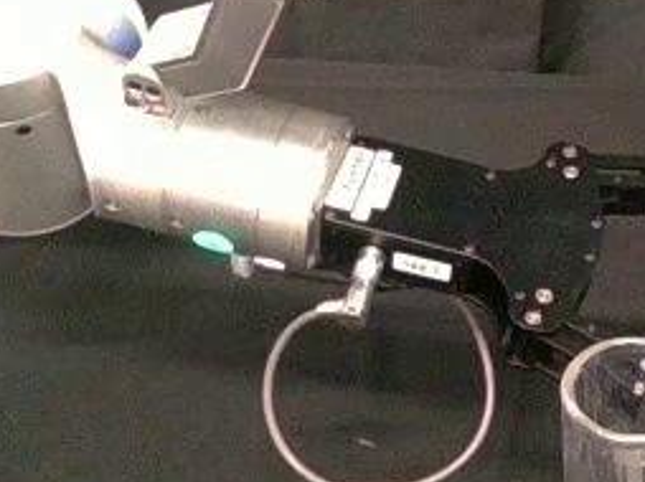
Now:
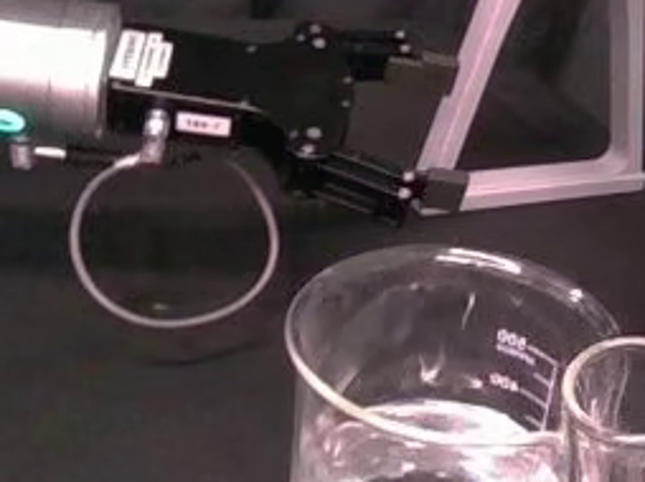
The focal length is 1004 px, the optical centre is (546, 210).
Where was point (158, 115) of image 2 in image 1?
[372, 253]
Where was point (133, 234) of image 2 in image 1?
[354, 350]
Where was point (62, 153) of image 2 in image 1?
[281, 265]
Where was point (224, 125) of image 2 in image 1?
[445, 270]
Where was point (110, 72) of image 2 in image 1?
[326, 199]
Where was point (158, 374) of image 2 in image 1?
out of view
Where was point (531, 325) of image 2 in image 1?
out of view
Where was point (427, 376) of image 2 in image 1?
out of view
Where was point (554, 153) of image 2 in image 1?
out of view
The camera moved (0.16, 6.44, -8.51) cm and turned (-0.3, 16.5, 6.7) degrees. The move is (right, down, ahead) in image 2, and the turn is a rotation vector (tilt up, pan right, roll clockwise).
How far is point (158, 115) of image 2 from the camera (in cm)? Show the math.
Match in image 1: (372, 253)
Lens distortion: small
Corrected for the turn = (372, 253) rotated by (0.3, -16.5, -6.7) degrees = (57, 292)
Parallax in y = 292 - 115 = 177 px
Pixels from centre = 292 - 210 = 82 px
Depth = (focal length * move down - pixels from centre * move ahead) / parallax = (1004 * 6.44 - 82 * (-8.51)) / 177 = (6465.76 - (-697.82)) / 177 = 7163.58 / 177 = 40.5 cm
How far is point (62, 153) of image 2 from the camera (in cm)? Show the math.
Match in image 1: (281, 265)
Lens distortion: small
Corrected for the turn = (281, 265) rotated by (0.3, -16.5, -6.7) degrees = (-54, 319)
Parallax in y = 319 - 153 = 166 px
Pixels from centre = 319 - 210 = 109 px
Depth = (focal length * move down - pixels from centre * move ahead) / parallax = (1004 * 6.44 - 109 * (-8.51)) / 166 = (6465.76 - (-927.59)) / 166 = 7393.35 / 166 = 44.5 cm
